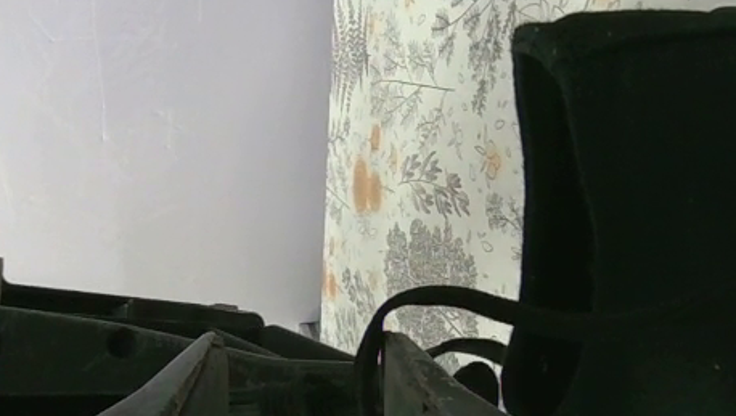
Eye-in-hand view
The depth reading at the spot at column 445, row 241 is 38.6 centimetres.
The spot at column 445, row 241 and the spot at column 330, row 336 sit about 31.2 centimetres from each other.
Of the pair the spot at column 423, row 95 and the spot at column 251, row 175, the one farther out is the spot at column 251, row 175.
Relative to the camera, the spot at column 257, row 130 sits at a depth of 72.9 centimetres.
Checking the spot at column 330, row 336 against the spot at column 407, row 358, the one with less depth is the spot at column 407, row 358.
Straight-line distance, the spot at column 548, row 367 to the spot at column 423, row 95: 27.0 centimetres.
